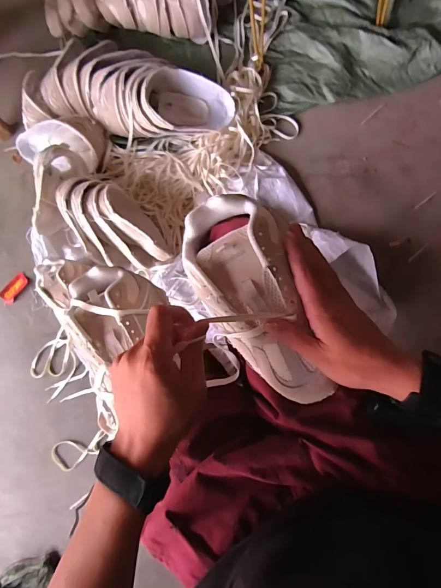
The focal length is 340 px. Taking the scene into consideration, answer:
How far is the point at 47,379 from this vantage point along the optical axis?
920 millimetres

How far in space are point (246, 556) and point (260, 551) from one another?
2.2cm

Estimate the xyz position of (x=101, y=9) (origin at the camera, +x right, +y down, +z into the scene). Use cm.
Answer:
(-32.4, -77.9, 93.3)

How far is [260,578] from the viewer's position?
0.335 meters

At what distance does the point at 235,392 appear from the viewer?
1.446 ft

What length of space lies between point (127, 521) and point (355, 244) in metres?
0.690

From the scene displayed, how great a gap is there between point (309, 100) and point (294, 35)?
0.594ft

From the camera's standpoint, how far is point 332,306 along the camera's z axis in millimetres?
337

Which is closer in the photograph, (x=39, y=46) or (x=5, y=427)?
(x=5, y=427)

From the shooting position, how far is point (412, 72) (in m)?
0.893

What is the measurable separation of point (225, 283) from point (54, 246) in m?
0.751

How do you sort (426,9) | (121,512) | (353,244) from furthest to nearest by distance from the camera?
1. (426,9)
2. (353,244)
3. (121,512)

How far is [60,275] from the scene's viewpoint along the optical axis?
0.848 meters

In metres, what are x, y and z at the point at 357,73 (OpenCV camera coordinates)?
(0.359, -0.578, 0.894)

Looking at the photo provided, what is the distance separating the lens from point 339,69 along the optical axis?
34.87 inches

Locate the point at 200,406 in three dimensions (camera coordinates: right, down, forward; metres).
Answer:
(-0.018, 0.098, 0.298)

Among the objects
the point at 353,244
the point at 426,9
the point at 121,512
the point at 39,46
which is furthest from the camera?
the point at 39,46

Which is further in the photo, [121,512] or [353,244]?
[353,244]

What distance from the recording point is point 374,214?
0.863m

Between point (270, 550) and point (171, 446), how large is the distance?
0.569 feet

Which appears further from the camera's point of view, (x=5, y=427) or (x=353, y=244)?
(x=5, y=427)

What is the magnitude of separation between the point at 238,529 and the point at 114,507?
0.180 meters

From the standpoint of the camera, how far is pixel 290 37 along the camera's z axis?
0.920 metres
